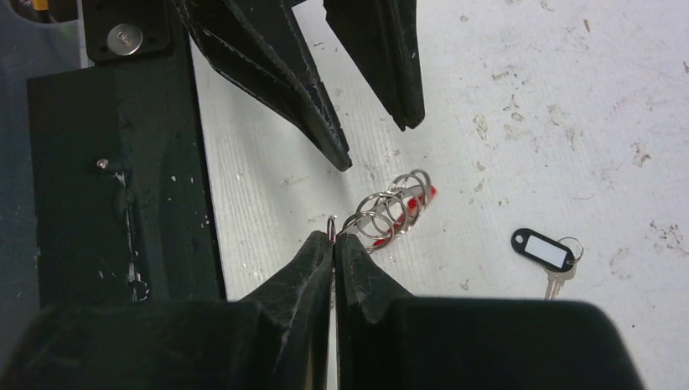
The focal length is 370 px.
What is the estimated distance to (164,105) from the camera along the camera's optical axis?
300 mm

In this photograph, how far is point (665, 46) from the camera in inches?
12.61

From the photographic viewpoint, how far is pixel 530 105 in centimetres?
30.7

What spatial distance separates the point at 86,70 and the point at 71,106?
0.111 ft

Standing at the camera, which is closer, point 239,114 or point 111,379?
point 111,379

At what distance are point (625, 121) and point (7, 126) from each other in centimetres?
51.5

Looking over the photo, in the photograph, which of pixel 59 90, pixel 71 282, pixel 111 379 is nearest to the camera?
pixel 111 379

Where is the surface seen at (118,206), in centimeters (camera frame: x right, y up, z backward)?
(-17.8, -0.9, -28.2)

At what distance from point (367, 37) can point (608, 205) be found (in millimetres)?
258

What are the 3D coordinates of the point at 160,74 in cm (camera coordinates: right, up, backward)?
(-15.6, 10.2, -30.5)

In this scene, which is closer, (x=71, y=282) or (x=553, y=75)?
(x=71, y=282)

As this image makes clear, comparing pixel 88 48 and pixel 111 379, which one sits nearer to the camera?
pixel 111 379

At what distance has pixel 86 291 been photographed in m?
0.27

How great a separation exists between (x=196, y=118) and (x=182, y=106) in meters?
0.02

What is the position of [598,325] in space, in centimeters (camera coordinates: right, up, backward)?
(2.3, -1.2, -3.3)

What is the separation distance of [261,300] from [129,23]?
0.33m

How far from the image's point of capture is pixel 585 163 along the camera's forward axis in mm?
299

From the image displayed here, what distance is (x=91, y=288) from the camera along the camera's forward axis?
0.885 feet

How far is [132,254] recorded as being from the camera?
0.28 m

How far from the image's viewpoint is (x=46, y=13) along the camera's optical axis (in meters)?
0.31

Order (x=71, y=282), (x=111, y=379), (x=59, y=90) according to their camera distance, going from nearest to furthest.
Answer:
(x=111, y=379) < (x=71, y=282) < (x=59, y=90)

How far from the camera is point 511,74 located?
31.2cm

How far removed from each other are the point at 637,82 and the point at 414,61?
0.940 feet
